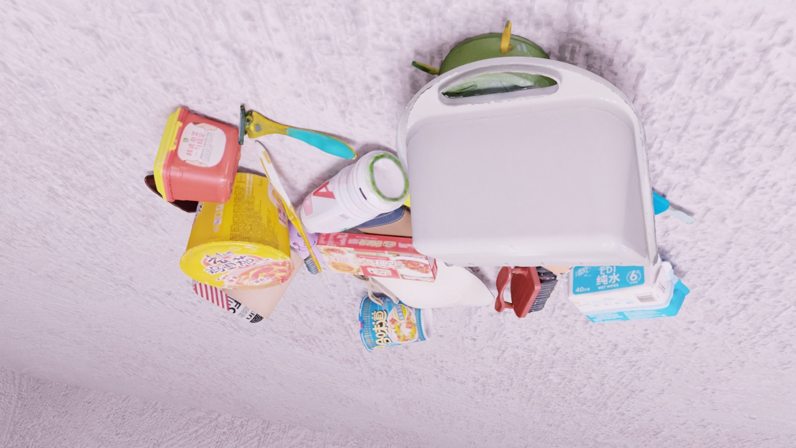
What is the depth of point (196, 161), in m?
0.595
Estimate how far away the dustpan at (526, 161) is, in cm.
51.7
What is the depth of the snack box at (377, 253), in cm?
76.5
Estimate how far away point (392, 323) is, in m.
0.929
